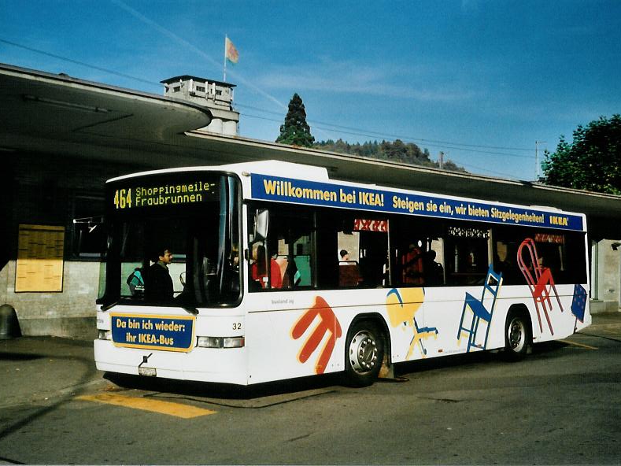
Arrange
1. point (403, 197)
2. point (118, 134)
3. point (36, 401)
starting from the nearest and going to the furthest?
1. point (36, 401)
2. point (403, 197)
3. point (118, 134)

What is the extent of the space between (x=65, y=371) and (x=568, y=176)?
44.1 metres

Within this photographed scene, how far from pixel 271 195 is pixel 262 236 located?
0.83 meters

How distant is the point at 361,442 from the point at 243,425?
57.8 inches

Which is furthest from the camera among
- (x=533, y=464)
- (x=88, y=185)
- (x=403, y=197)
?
(x=88, y=185)

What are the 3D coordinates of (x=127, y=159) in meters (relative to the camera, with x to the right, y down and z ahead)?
(-4.17, -1.68, 16.82)

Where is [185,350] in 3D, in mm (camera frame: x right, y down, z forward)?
(-1518, 1427, 8941)

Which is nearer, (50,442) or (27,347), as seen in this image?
(50,442)

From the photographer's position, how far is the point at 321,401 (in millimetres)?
9414

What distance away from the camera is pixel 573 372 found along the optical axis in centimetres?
1222

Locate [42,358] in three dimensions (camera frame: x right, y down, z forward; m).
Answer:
(-4.52, 2.11, 12.40)

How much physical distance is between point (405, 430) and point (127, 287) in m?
4.19

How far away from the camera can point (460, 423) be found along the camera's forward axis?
8.00 meters

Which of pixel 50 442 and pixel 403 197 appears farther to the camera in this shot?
pixel 403 197

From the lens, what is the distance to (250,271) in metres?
8.88

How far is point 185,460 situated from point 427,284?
630 cm

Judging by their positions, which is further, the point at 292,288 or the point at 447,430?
the point at 292,288

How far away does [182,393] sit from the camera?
390 inches

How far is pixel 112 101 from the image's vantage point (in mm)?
11242

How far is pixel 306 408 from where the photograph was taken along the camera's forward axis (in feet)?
29.2

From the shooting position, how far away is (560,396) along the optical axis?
9.76 metres

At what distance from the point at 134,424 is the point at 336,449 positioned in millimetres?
2392

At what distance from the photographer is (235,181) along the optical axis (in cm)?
895
